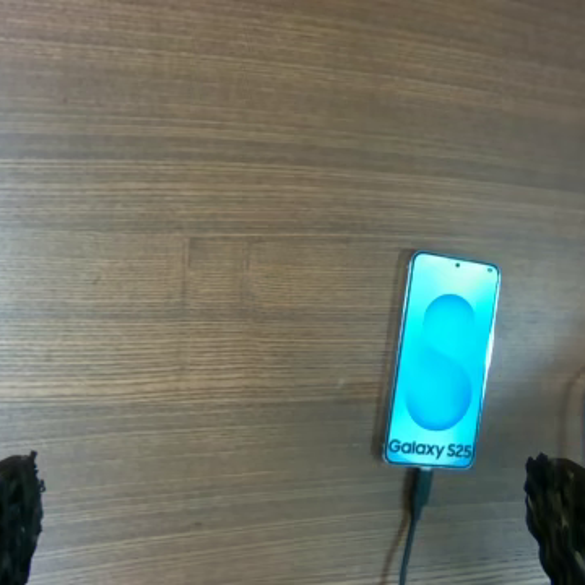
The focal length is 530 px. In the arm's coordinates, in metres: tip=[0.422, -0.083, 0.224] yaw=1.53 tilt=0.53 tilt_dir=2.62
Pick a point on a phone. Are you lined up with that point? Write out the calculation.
Phone: pixel (444, 351)
Spot straight below the gripper: (193, 349)
Gap right in the image ≈ 0.170 m
Gap up in the image ≈ -0.004 m
Image right, in the arm's axes = (cos(yaw), sin(yaw)) = (cos(1.53), sin(1.53)) = (0.041, 0.999)
Image up, in the arm's axes = (-sin(yaw), cos(yaw)) = (-0.999, 0.041)
Move = gap right * image right + gap up * image up = 0.170 * (0.041, 0.999) + (-0.004) * (-0.999, 0.041) = (0.011, 0.170) m
New position = tip + move = (0.422, -0.083) + (0.011, 0.170) = (0.433, 0.087) m
Length of the move = sqrt(0.011^2 + 0.170^2) = 0.170 m
Lined up (within 0.02 m)? 0.170 >= 0.02, so no
